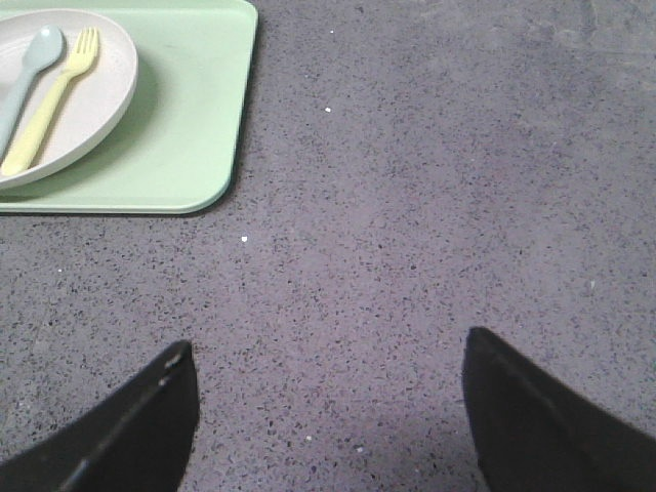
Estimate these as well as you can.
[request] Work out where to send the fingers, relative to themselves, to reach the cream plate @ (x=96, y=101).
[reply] 20.0 cm to the left; 2.4 cm up; 34.6 cm forward
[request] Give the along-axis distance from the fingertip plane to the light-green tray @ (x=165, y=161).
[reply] 28.7 cm
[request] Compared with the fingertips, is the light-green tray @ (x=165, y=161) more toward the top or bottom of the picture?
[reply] top
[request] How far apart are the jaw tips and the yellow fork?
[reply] 37.2 cm
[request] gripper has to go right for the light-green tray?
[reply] no
